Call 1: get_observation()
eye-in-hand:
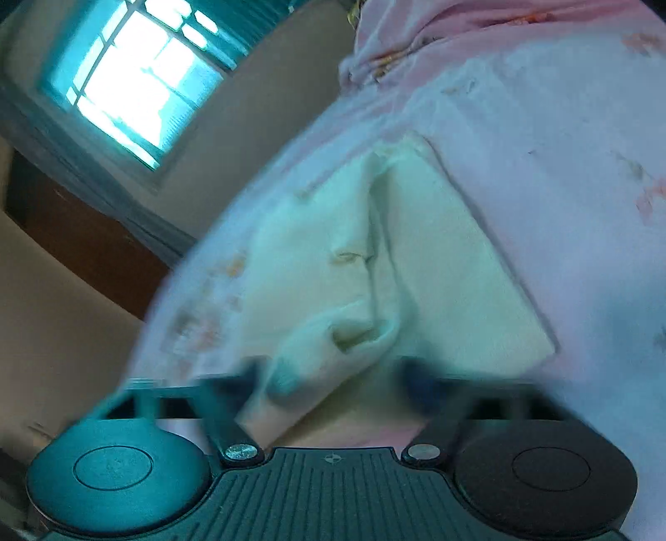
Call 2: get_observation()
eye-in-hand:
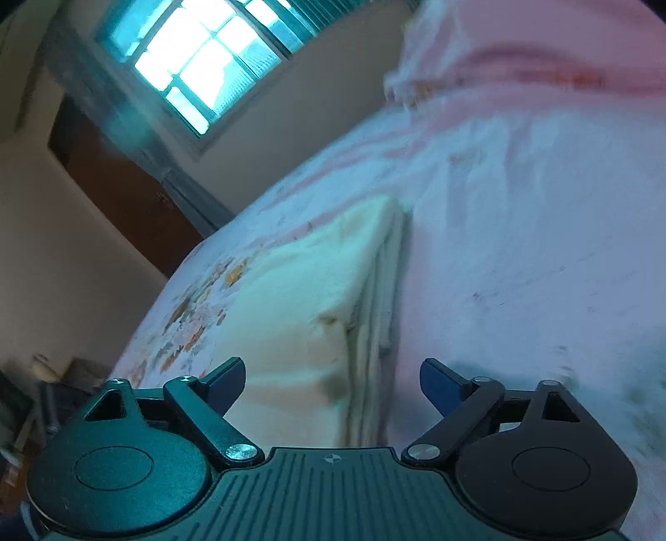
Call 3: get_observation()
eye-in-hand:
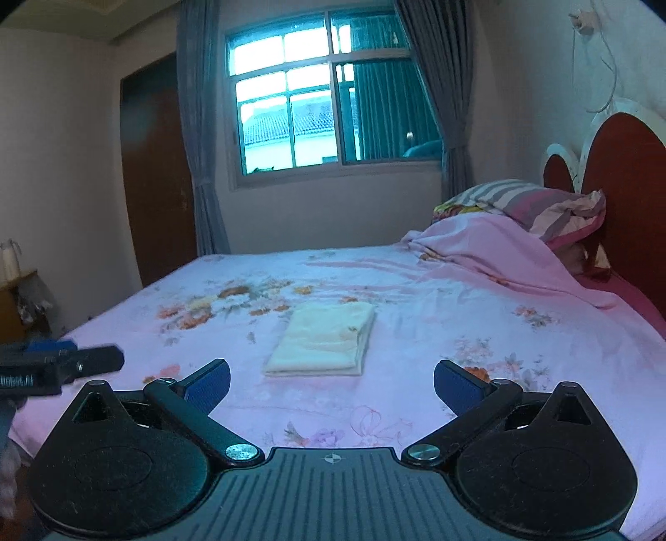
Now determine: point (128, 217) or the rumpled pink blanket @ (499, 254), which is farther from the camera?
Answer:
point (128, 217)
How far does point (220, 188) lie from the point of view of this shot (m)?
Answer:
2.257
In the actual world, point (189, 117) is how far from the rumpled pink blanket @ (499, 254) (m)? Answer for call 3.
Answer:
2.299
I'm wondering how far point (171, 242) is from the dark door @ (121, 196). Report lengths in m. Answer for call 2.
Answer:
0.617
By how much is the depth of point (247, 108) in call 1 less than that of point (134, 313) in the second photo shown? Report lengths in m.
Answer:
0.848
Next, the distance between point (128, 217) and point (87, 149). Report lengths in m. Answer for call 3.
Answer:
0.827
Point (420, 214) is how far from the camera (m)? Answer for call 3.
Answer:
2.080
